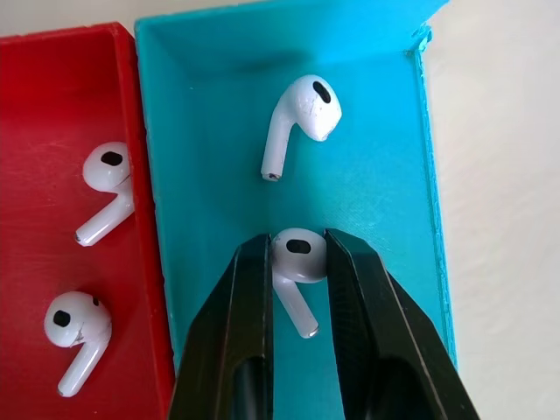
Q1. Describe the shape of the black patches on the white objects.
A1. Oval

Q2. distance from the spot at column 194, row 34 to the spot near column 367, row 52? Roughly is fine.
A2. 2 inches.

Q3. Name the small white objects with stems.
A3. Wireless earbuds

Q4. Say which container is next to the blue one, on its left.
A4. The red container is next to the blue one, on its left.

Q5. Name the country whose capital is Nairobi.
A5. Kenya

